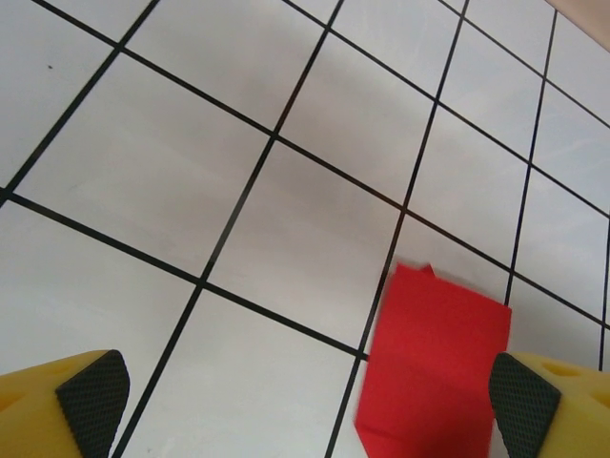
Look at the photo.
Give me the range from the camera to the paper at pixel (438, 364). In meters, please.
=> 0.236
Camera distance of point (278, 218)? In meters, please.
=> 0.221
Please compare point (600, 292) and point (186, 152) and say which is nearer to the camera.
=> point (186, 152)
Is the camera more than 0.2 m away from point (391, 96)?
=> Yes
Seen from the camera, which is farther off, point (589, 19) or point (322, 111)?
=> point (589, 19)
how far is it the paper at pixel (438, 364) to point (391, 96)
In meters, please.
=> 0.187
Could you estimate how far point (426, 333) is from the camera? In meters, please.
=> 0.238
